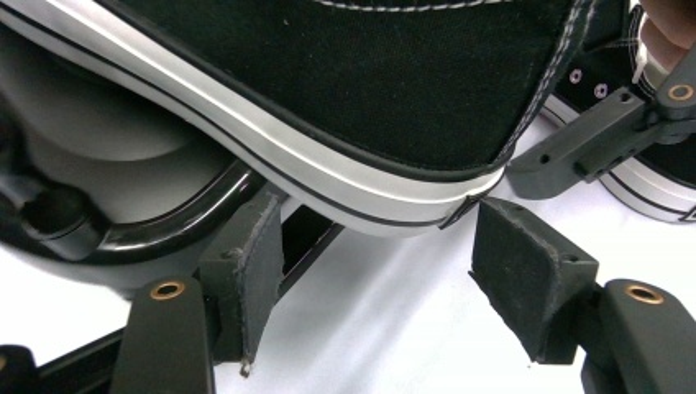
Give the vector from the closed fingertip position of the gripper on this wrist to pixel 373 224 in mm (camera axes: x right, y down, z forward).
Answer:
(-1, 2, 6)

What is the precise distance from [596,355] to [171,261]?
4.49 inches

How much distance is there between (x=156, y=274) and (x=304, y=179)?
0.184 ft

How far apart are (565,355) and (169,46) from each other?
126 mm

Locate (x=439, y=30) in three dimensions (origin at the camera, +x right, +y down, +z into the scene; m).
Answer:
(0.022, -0.041, 0.087)

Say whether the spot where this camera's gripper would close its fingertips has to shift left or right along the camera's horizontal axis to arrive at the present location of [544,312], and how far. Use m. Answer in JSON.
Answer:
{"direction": "right", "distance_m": 0.030}

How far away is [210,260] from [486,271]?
6.8 cm

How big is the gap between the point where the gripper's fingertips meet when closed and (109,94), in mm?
106

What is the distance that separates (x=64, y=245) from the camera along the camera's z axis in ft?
0.328

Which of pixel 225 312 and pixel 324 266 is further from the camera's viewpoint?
pixel 324 266

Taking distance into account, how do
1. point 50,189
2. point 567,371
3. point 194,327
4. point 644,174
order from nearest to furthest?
point 194,327 < point 50,189 < point 567,371 < point 644,174

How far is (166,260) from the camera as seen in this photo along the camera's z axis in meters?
0.113

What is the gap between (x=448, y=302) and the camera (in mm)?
205

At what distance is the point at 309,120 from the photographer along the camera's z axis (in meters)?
0.107

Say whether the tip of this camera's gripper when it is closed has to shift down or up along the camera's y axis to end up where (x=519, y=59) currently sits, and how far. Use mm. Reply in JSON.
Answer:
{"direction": "up", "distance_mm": 42}

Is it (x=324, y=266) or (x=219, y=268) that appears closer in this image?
(x=219, y=268)

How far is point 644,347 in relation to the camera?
52 millimetres

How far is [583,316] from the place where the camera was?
0.069 meters

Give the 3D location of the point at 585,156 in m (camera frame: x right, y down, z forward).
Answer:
(0.077, -0.013, 0.115)

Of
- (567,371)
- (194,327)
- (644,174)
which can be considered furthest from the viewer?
(644,174)

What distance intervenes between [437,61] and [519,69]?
21 mm

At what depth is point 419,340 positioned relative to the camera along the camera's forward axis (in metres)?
0.193

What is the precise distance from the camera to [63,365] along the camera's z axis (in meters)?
0.057

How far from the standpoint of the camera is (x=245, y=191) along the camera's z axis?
4.76 inches

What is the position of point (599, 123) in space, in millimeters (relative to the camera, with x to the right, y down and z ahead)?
(79, -23, 110)

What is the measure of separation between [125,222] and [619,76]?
0.276 meters

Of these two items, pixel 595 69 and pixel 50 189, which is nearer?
pixel 50 189
